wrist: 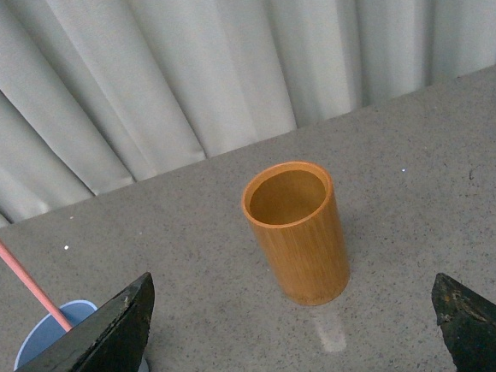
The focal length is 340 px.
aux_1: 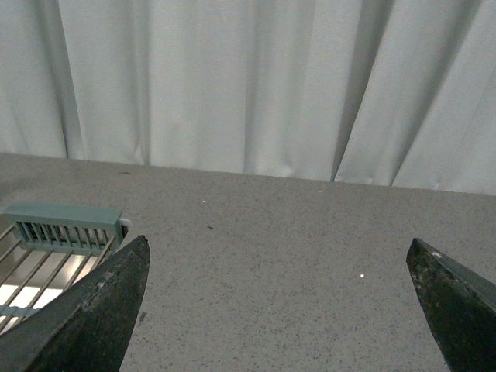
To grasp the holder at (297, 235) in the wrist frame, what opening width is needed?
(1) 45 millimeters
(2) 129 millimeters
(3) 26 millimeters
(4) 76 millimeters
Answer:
4
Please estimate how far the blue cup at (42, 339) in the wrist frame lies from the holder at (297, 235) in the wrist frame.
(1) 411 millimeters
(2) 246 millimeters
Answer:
2
